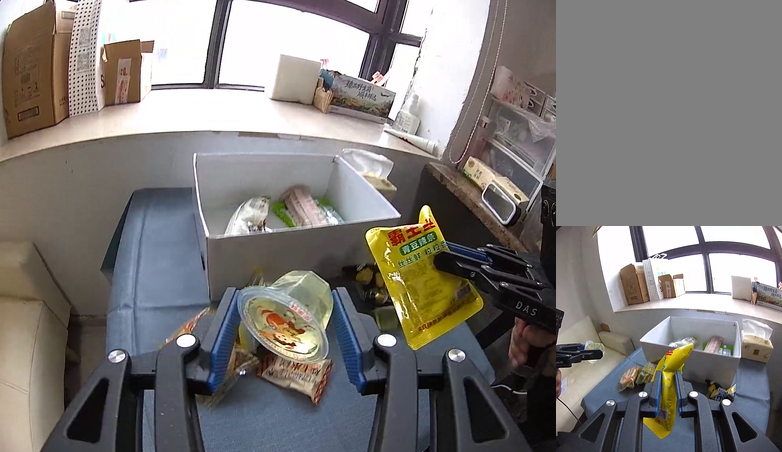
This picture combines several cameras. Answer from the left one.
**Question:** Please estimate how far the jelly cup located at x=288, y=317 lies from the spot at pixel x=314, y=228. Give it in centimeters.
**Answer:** roughly 19.1 centimeters

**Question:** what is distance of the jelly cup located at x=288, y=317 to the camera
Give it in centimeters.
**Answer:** roughly 10.3 centimeters

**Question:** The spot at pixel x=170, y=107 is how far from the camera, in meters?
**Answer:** roughly 0.576 meters

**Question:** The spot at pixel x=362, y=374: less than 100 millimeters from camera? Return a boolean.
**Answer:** true

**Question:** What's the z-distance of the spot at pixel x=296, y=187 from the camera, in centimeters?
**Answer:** roughly 49.4 centimeters

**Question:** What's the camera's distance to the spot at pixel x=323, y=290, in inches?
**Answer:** roughly 4.6 inches

